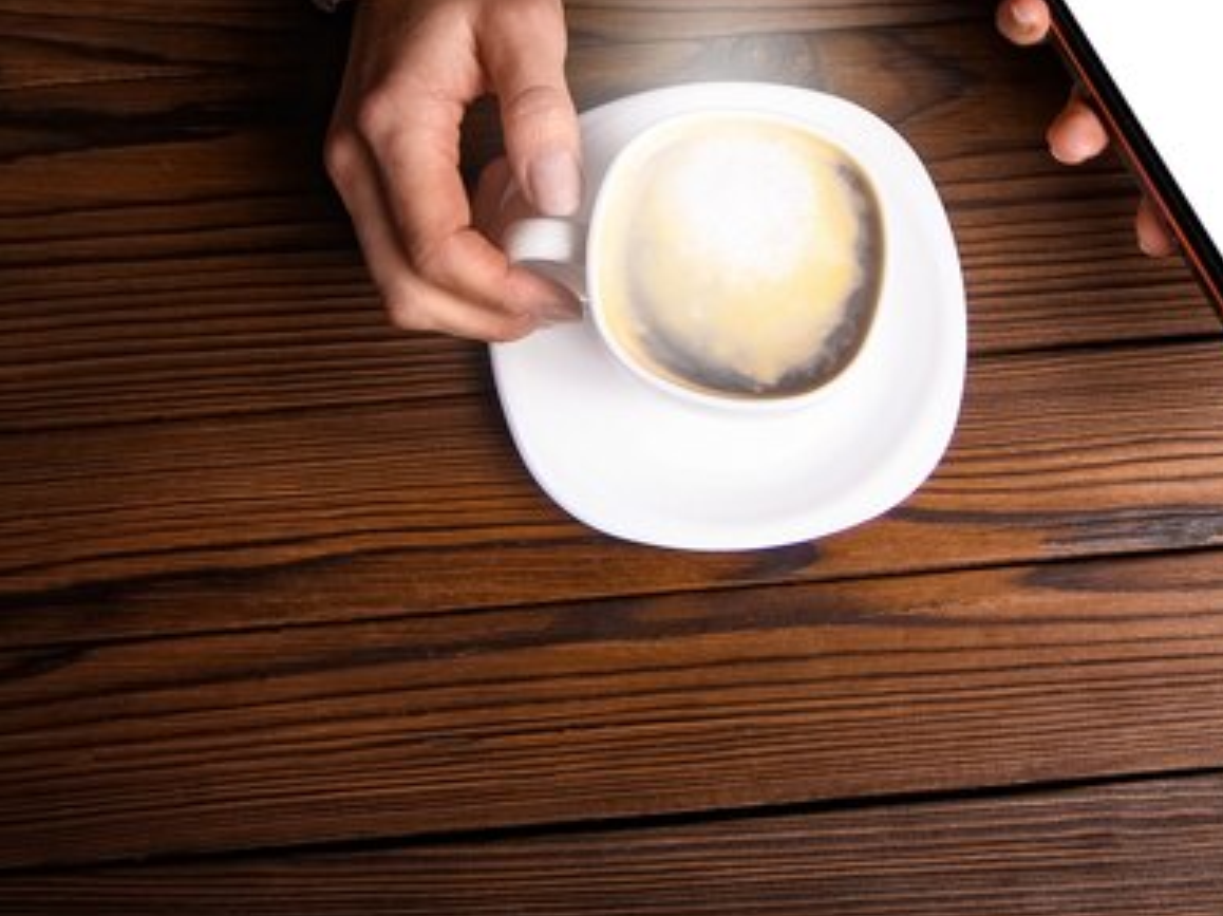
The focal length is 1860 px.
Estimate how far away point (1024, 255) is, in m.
0.580
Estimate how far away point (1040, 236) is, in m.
0.580
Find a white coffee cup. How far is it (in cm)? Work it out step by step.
Position in the image: (723, 258)
Opposite edges: (505, 236), (882, 274)
Span in pixels = √((882 − 505)² + (274 − 236)²) = 379 px
Real span ≈ 9.8 cm
Depth = focal length × real span ÷ span in pixels = 1860 × 9.8 ÷ 379 = 48.1 cm
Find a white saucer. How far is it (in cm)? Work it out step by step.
Position in the image: (768, 448)
Opposite edges: (571, 511), (948, 236)
Span in pixels = √((948 − 571)² + (511 − 236)²) = 467 px
Real span ≈ 13.0 cm
Depth = focal length × real span ÷ span in pixels = 1860 × 13.0 ÷ 467 = 51.8 cm
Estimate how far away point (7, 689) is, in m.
0.552
